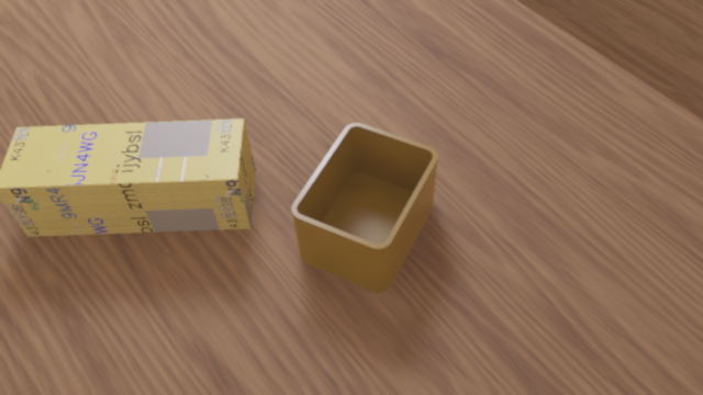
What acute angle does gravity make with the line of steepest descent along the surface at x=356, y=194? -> 90 degrees
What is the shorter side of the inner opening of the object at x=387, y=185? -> 7.9 cm
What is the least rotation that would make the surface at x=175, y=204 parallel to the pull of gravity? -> 0 degrees
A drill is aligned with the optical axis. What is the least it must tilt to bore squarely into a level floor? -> 37 degrees
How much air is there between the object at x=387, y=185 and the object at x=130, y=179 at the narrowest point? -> 5.2 cm
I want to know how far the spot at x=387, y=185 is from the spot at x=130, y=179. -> 23.1 cm
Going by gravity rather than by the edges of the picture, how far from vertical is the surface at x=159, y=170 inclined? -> 90 degrees
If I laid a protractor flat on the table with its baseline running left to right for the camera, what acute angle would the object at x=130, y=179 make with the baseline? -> 1 degree
